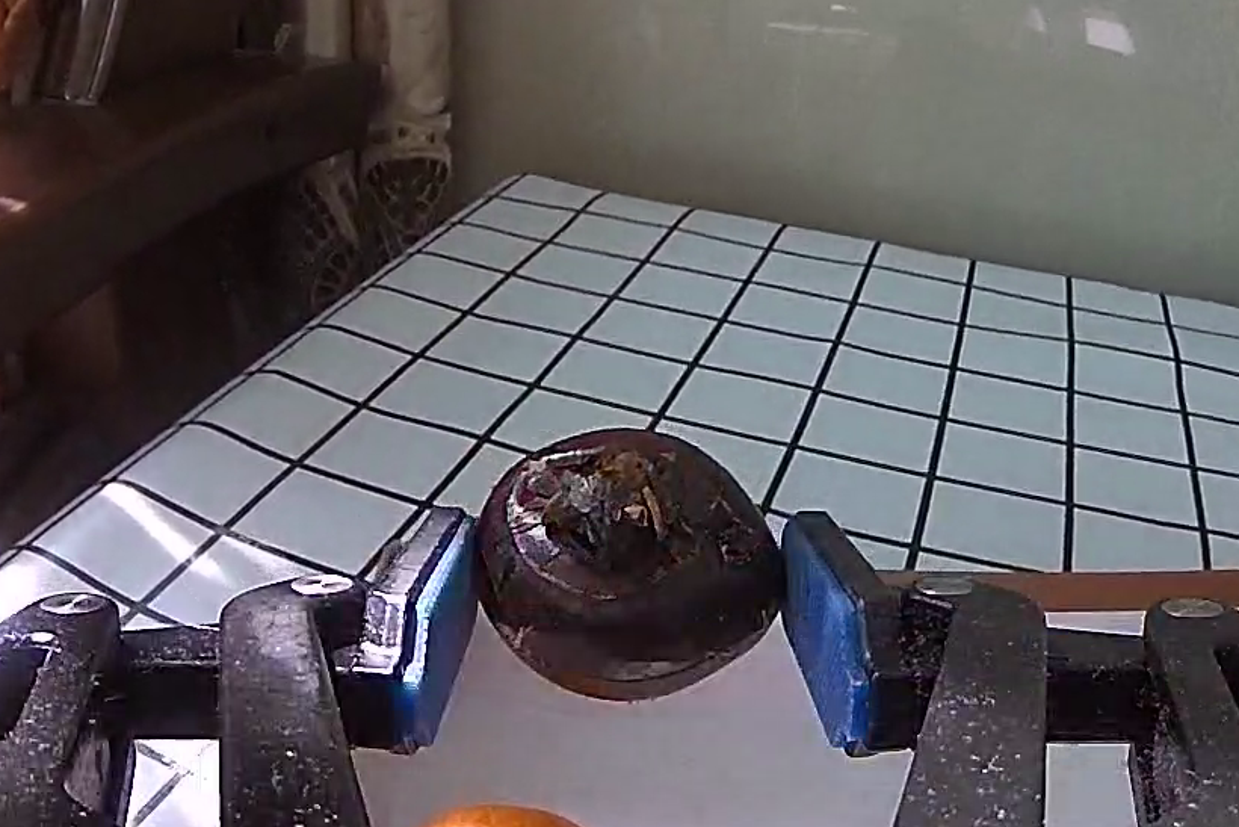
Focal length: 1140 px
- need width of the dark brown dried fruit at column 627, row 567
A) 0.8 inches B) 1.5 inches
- B
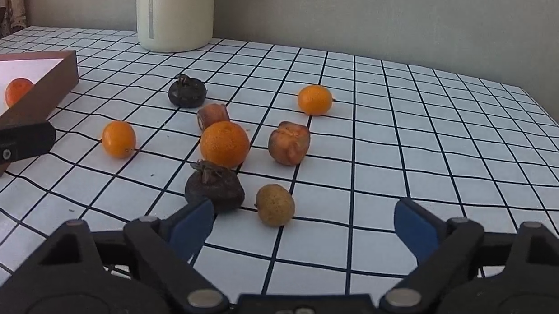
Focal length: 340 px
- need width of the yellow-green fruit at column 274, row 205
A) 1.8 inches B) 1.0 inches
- B
